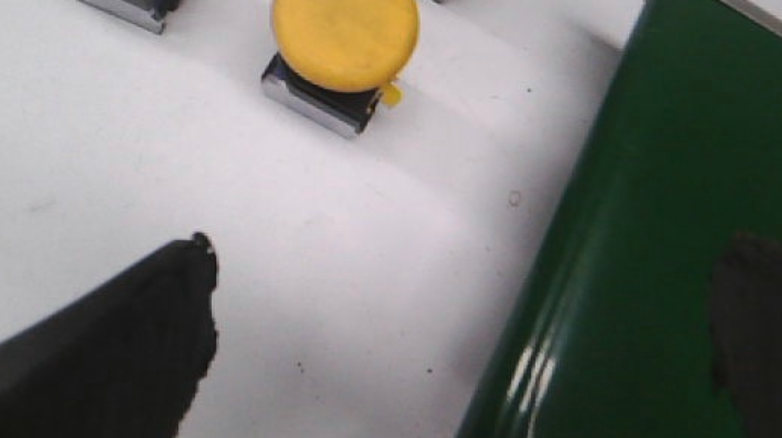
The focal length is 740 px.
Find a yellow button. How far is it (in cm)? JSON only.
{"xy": [344, 8], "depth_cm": 19.1}
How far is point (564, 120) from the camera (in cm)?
28.0
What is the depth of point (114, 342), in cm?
8.0
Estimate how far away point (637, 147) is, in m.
0.209
